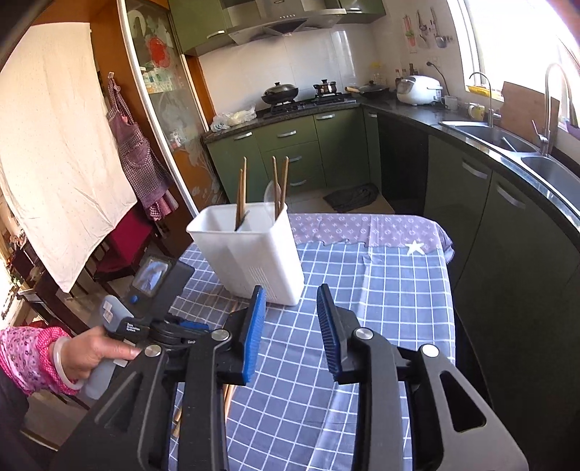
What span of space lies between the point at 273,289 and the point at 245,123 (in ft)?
5.534

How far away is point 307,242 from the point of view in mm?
460

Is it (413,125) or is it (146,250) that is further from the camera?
(146,250)

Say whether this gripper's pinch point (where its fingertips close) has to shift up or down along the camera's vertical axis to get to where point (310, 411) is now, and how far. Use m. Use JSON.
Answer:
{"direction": "down", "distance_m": 0.176}

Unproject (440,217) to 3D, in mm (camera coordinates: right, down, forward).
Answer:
(705, -102, 857)

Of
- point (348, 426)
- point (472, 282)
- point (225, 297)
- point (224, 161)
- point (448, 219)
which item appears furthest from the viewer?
point (224, 161)

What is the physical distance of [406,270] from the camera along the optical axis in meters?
0.340

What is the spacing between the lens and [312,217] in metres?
0.526

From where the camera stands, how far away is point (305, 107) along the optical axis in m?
1.556

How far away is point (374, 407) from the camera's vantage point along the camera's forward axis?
4.6cm

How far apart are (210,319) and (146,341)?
0.582ft

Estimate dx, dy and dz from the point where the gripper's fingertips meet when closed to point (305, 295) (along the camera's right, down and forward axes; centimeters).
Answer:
(2.7, 5.6, 23.1)

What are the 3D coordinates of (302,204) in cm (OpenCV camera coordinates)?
(12.7, -30.5, 195.4)

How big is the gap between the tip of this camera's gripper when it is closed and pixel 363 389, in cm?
7.6

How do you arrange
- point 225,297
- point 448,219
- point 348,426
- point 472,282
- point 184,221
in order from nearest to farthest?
point 348,426 → point 225,297 → point 472,282 → point 448,219 → point 184,221

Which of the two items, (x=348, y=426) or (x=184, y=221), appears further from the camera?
(x=184, y=221)

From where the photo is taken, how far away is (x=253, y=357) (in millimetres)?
76

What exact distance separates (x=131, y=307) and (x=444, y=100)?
1734 millimetres

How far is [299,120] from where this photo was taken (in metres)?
1.530

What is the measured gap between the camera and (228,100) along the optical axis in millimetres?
1826

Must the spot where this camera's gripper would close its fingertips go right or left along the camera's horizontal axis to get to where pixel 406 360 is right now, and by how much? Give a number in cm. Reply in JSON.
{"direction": "right", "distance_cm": 4.4}

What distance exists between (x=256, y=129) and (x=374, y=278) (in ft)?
5.141

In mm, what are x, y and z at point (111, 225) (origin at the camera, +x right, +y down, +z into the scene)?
(-936, -70, 911)

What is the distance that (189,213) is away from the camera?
53.50 inches

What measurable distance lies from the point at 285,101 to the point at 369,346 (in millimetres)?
1958

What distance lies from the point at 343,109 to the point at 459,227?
4.069 feet

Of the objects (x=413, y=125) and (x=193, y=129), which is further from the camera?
(x=193, y=129)
